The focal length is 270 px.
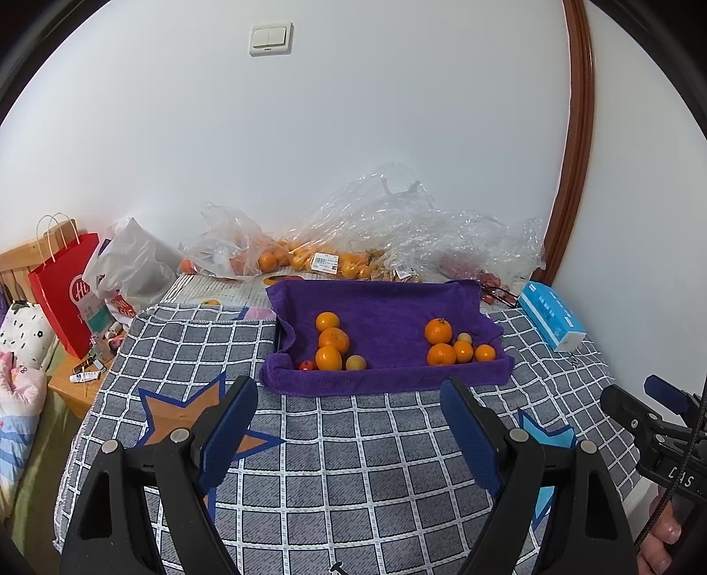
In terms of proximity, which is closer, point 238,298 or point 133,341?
point 133,341

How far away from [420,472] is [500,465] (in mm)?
220

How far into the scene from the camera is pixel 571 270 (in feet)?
1.891

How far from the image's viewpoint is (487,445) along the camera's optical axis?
0.069m

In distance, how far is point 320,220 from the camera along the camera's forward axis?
53.0cm

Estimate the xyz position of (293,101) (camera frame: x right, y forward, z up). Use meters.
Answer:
(-0.115, 0.428, 0.423)

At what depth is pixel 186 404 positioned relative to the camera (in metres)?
0.270

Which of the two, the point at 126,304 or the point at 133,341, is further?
the point at 126,304

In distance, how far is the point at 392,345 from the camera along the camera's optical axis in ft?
1.306

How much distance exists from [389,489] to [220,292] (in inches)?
16.86

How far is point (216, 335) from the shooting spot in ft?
1.245

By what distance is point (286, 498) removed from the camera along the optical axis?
206 millimetres

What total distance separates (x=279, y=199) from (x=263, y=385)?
416mm

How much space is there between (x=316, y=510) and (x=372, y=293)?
361 millimetres

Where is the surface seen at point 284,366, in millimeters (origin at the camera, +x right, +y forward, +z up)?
(-76, 306, -69)

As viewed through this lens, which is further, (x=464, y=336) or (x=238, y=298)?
(x=238, y=298)

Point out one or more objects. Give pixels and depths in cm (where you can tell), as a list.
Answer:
- orange star (186, 416): 25.8 cm
- grey checked cloth (354, 465): 24.4 cm
- red paper bag (66, 288)
- purple towel (380, 305): 47.7 cm

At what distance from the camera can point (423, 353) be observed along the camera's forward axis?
0.388 meters
